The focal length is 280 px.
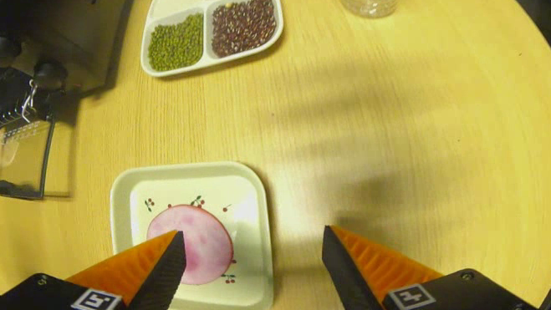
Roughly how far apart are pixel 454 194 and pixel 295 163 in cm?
13.4

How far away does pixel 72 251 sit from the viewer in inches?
9.49

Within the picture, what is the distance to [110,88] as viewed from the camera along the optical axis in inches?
10.34

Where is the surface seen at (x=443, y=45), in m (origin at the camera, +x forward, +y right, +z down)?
(0.195, 0.162, -0.108)

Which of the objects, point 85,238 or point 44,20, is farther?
point 85,238

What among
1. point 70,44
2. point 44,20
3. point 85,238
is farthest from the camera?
point 85,238

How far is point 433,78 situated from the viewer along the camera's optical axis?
19.3 cm

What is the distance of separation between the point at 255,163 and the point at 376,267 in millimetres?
134

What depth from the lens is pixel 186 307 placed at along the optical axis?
0.193m

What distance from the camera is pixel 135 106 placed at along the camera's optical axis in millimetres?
248

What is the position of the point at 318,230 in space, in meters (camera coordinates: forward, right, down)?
(0.194, 0.033, 0.065)

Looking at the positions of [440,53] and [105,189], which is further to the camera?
[105,189]

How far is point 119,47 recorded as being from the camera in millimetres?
273

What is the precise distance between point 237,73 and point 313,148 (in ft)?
0.342

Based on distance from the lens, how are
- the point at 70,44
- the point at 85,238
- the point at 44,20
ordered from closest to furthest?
1. the point at 44,20
2. the point at 70,44
3. the point at 85,238

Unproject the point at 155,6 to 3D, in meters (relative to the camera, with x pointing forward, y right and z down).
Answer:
(0.251, -0.144, -0.202)

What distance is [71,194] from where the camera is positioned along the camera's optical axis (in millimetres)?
252

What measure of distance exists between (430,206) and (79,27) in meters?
0.377

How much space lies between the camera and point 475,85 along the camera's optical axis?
184mm

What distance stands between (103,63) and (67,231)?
0.239m

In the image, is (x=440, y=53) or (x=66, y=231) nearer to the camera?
(x=440, y=53)

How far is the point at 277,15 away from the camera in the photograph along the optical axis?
0.703ft

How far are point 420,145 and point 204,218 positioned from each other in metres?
0.184
